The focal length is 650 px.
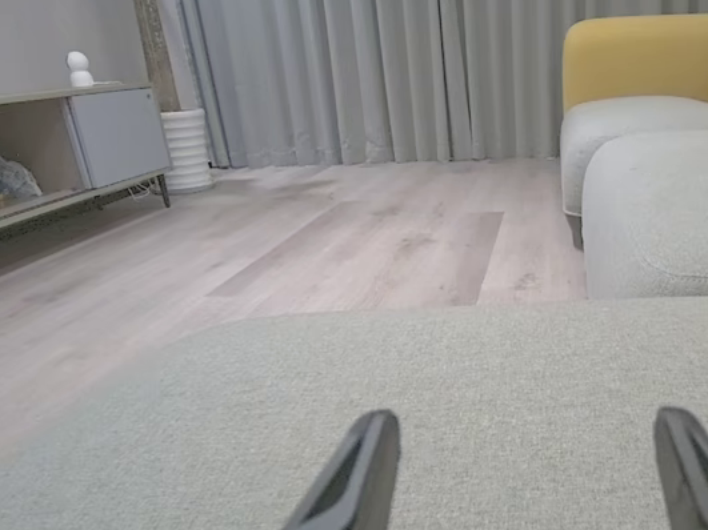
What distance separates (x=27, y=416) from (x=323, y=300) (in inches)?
26.38

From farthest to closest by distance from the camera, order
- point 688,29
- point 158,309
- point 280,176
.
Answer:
1. point 280,176
2. point 688,29
3. point 158,309

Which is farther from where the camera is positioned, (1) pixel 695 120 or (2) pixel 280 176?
(2) pixel 280 176

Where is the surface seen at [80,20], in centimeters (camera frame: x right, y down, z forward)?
(-109.0, -99.0, 321.8)

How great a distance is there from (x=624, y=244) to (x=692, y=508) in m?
0.781

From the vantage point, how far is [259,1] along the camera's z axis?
3.840m

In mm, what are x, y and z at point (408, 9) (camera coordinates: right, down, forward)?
(303, -1305, 3634)

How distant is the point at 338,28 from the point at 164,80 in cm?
93.3

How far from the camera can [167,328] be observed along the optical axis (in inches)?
65.08

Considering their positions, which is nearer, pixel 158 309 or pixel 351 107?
pixel 158 309

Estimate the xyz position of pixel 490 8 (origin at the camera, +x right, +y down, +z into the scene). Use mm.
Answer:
(705, -1312, 3512)

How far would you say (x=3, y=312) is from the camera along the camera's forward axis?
1921 millimetres

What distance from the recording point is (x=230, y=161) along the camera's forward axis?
4.106 meters

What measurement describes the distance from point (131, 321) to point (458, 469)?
1.570 meters

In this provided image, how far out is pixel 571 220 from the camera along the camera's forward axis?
192.6cm

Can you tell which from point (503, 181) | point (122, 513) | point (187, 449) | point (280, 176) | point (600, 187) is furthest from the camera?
point (280, 176)

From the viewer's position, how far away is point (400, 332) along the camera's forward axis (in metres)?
0.459

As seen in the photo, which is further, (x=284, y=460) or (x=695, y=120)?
(x=695, y=120)

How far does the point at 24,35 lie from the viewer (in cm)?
291.4

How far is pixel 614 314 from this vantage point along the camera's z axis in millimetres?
429

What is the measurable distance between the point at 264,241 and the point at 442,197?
2.577 ft

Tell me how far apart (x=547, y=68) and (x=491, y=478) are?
3.559 m

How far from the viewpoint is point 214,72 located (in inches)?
157.49
